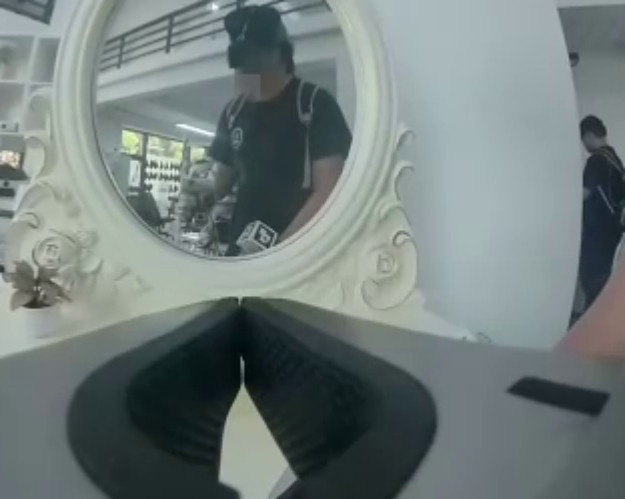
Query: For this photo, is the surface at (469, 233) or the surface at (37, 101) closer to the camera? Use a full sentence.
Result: Of the surface at (469, 233) and the surface at (37, 101), the one in front from the camera's view is the surface at (37, 101).
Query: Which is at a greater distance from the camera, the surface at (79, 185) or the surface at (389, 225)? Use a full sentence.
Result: Comparing the surface at (389, 225) and the surface at (79, 185), the more distant object is the surface at (389, 225).
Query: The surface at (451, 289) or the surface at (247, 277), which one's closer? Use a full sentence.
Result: Out of the surface at (247, 277) and the surface at (451, 289), closest to the camera is the surface at (247, 277).
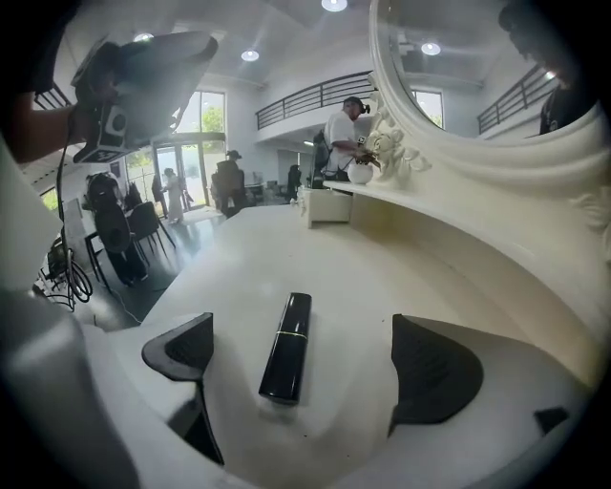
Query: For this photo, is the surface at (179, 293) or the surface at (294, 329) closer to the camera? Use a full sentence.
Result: Of the surface at (179, 293) and the surface at (294, 329), the one in front from the camera's view is the surface at (294, 329).
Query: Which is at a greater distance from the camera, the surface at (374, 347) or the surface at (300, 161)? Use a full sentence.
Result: Comparing the surface at (300, 161) and the surface at (374, 347), the more distant object is the surface at (300, 161).
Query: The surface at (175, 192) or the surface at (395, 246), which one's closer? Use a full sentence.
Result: Out of the surface at (395, 246) and the surface at (175, 192), closest to the camera is the surface at (395, 246).
